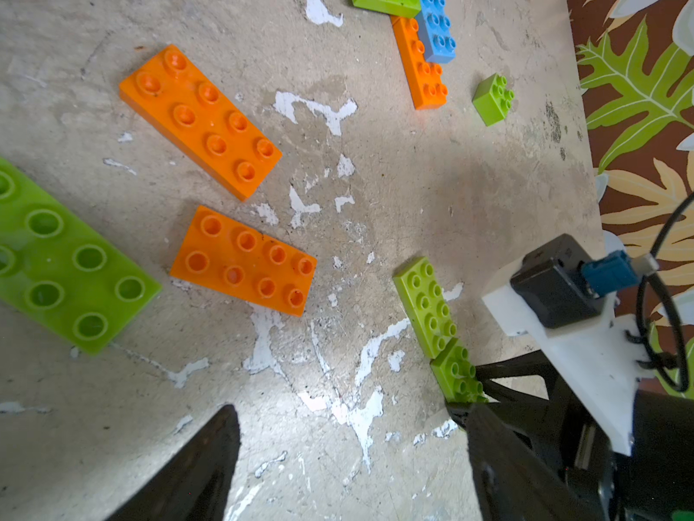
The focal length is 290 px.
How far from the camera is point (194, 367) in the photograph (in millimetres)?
135

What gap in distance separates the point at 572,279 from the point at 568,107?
0.48 meters

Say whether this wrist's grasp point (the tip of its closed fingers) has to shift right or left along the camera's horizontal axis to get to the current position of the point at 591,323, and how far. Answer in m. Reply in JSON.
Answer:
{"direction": "right", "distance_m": 0.108}

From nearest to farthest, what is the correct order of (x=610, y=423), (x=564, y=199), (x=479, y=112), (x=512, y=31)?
(x=610, y=423)
(x=479, y=112)
(x=512, y=31)
(x=564, y=199)

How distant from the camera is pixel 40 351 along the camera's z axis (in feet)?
0.36

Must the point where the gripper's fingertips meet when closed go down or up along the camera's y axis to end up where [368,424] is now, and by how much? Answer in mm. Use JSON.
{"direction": "down", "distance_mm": 48}

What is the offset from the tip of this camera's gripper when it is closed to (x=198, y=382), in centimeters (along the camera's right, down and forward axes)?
(-7.0, 0.2, 3.9)

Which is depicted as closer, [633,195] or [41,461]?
[41,461]

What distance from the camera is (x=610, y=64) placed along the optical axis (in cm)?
51.8

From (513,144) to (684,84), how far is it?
1.266 feet

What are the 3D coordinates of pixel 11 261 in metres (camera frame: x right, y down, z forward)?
(-0.107, 0.000, 0.097)

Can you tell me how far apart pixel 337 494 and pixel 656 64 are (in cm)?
74.4

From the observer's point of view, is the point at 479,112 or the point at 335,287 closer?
the point at 335,287

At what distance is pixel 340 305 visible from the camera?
18.1cm

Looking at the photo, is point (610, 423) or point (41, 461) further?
point (610, 423)

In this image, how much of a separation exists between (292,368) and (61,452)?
0.09 meters

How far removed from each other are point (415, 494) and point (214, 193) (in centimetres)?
22.2

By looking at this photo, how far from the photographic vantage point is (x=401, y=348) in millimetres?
207

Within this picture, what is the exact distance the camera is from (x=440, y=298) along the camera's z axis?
0.22 m

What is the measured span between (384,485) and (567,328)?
5.60 inches

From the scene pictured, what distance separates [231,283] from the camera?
0.434 ft

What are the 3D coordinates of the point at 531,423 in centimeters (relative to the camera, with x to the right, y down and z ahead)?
(10.3, 8.5, 16.2)

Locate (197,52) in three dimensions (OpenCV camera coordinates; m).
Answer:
(-0.075, -0.097, 0.146)

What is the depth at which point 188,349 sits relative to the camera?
0.440 feet

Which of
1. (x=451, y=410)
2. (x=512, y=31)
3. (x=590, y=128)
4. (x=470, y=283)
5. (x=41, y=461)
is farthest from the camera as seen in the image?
(x=590, y=128)

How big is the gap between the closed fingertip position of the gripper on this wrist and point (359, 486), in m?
0.11

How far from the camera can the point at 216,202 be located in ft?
0.48
